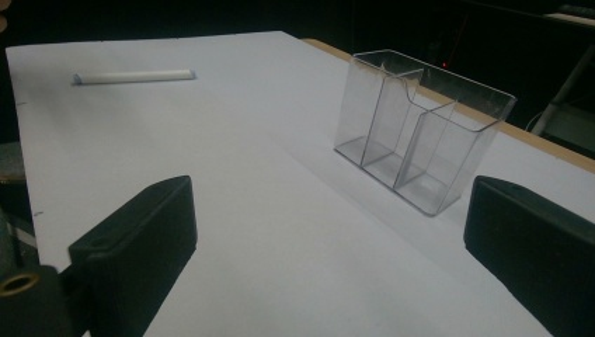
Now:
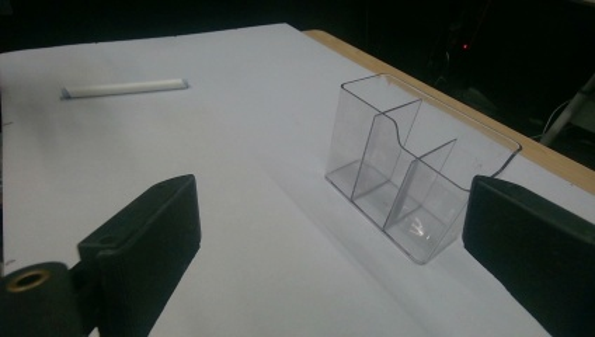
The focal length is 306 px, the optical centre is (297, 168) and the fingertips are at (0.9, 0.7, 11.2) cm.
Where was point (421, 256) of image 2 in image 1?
[431, 209]
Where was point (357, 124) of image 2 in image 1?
[366, 90]
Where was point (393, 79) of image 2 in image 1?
[397, 53]
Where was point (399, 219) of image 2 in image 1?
[407, 181]
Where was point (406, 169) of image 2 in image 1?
[415, 124]
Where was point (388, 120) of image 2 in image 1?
[397, 79]
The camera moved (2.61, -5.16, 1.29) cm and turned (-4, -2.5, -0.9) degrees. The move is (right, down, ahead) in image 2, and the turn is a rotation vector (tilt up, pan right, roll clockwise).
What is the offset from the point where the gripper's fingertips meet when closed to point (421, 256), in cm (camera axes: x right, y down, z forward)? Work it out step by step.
Same point in image 1: (431, 209)
Lens distortion: small
Without the rotation = (431, 209) rotated by (4, 2.5, 0.9) degrees = (446, 190)
Shift in y = 190 - 256 = -66 px
Pixels from centre = 190 - 168 = 22 px
Depth = (focal length * move down - pixels from centre * move ahead) / shift = (306 * (-5.16) - 22 * 1.29) / (-66) = (-1578.96 - 28.38) / (-66) = -1607.34 / (-66) = 24.4 cm
Right of the camera = (x - centre x) * depth / focal length = (421 - 297) * 24.4 / 306 = 9.9 cm
Down from the camera = (y - centre y) * depth / focal length = (256 - 168) * 24.4 / 306 = 7.0 cm
From the fingertips = (right, down, depth) - fingertips = (9.9, 7.0, 24.4) - (0.9, 0.7, 11.2) = (9.0, 6.3, 13.2) cm
Is that point where the fingertips would close? no
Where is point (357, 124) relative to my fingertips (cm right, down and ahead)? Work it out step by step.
Same point in image 1: (366, 90)
Lens distortion: small
Without the rotation = (366, 90) rotated by (4, 2.5, 0.9) degrees = (383, 67)
Shift in y = 67 - 124 = -57 px
Pixels from centre = 67 - 168 = -101 px
Depth = (focal length * move down - pixels from centre * move ahead) / shift = (306 * (-5.16) - (-101) * 1.29) / (-57) = (-1578.96 - (-130.29)) / (-57) = -1448.67 / (-57) = 25.4 cm
Right of the camera = (x - centre x) * depth / focal length = (357 - 297) * 25.4 / 306 = 5.0 cm
Down from the camera = (y - centre y) * depth / focal length = (124 - 168) * 25.4 / 306 = -3.7 cm
From the fingertips = (right, down, depth) - fingertips = (5.0, -3.7, 25.4) - (0.9, 0.7, 11.2) = (4.1, -4.4, 14.2) cm
Is that point where the fingertips would close? no
